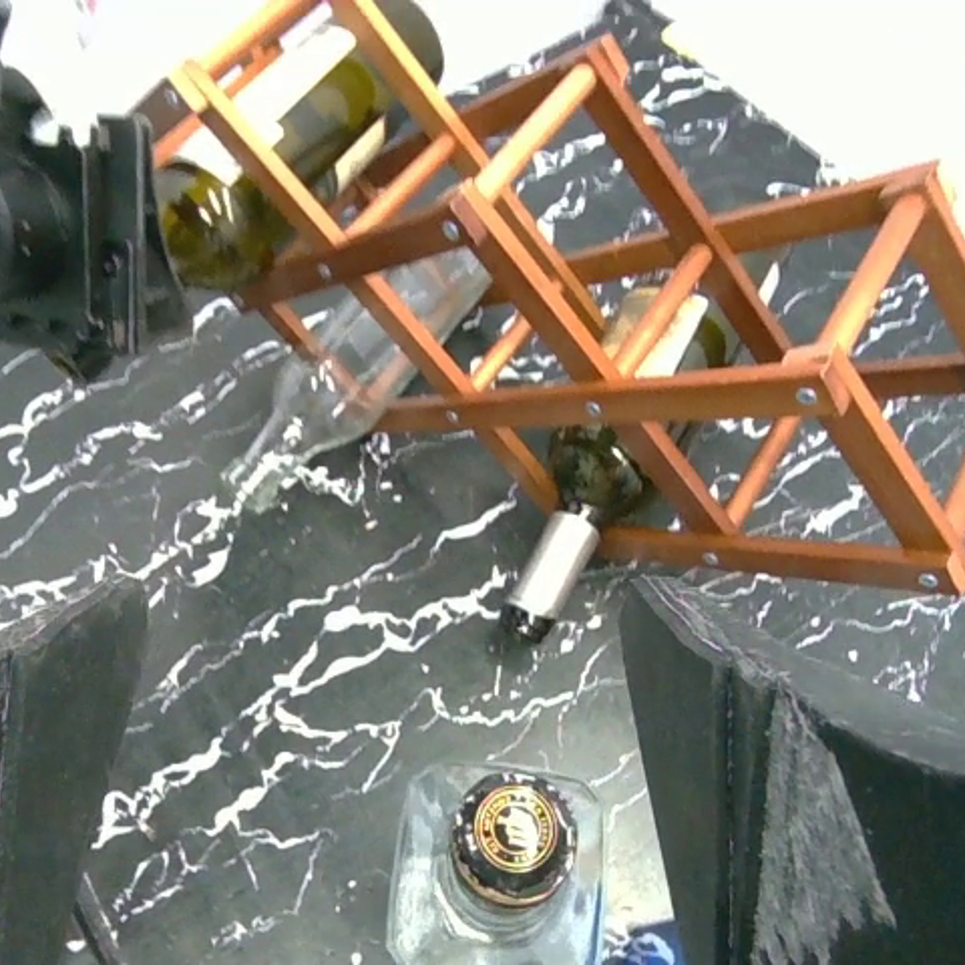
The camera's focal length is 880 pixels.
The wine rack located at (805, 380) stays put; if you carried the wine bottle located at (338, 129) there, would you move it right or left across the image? right
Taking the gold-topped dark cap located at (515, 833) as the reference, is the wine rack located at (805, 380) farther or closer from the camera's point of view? farther
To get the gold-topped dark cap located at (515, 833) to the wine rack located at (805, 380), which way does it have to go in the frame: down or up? up
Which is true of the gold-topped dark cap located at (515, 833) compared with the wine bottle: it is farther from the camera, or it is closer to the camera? closer
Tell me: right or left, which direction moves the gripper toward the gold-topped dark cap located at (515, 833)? right
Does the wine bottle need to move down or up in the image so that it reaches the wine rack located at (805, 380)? down
